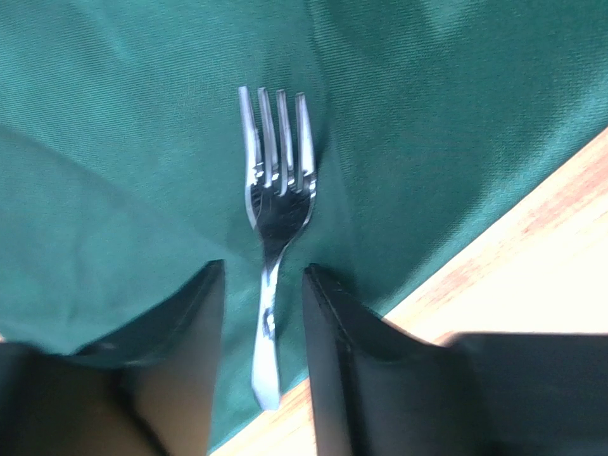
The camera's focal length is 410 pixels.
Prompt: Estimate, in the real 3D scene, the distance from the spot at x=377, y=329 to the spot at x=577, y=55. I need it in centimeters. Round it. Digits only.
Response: 8

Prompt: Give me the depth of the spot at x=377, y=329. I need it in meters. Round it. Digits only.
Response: 0.09

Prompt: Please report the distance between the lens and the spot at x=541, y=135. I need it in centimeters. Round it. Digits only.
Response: 11

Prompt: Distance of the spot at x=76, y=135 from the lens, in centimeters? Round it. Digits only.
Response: 14

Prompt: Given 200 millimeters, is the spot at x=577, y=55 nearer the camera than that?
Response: yep

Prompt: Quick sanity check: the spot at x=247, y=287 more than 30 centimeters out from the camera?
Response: nope

